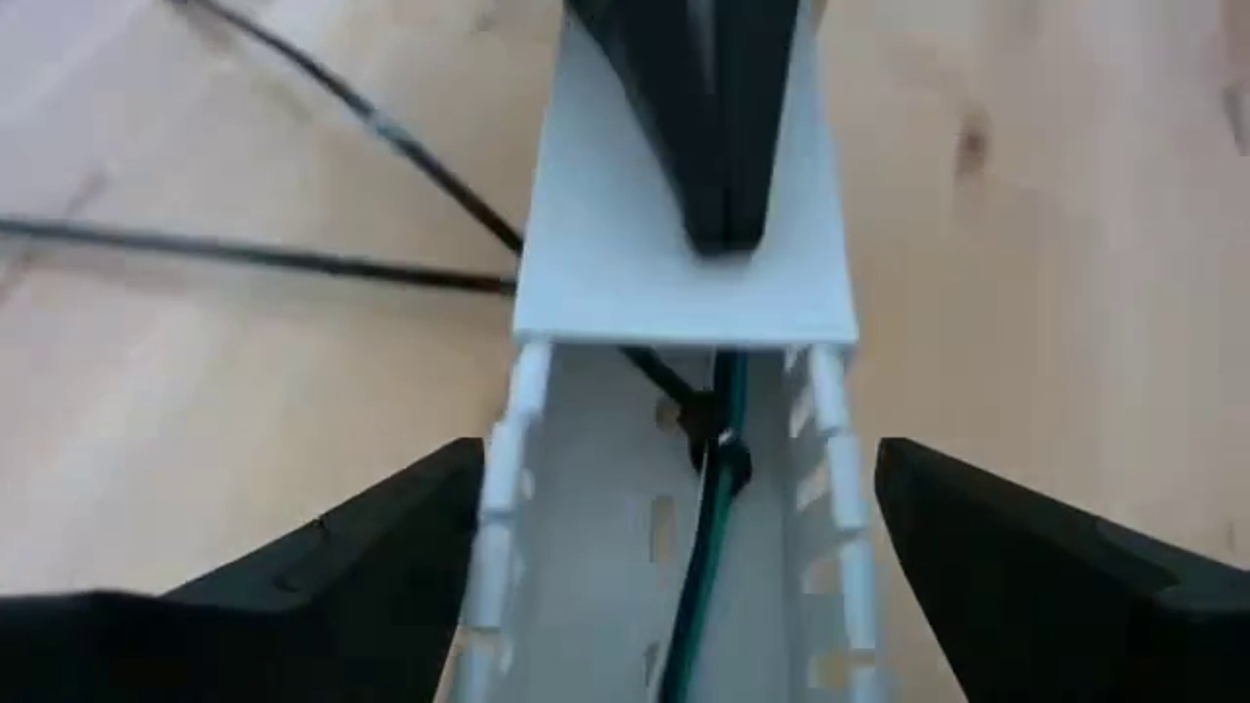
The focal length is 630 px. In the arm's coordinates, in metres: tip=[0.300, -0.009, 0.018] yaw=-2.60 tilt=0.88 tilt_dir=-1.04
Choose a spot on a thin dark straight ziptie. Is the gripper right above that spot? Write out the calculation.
Thin dark straight ziptie: at (41, 231)
Going straight down, the gripper lands at: (677, 511)
Offset right in the picture: about -0.170 m
Offset up in the picture: about 0.077 m
Picture right, in the arm's axes = (cos(yaw), sin(yaw)) = (cos(-2.60), sin(-2.60)) = (-0.857, -0.516)
Picture up, in the arm's axes = (-sin(yaw), cos(yaw)) = (0.516, -0.857)
Move = offset right * picture right + offset up * picture up = -0.170 * (-0.857, -0.516) + 0.077 * (0.516, -0.857) = (0.185, 0.022) m
Goal = tip + move = (0.300, -0.009) + (0.185, 0.022) = (0.485, 0.013) m
Length of the move = sqrt(0.185^2 + 0.022^2) = 0.186 m
Lined up (within 0.02 m)? 0.186 >= 0.02, so no
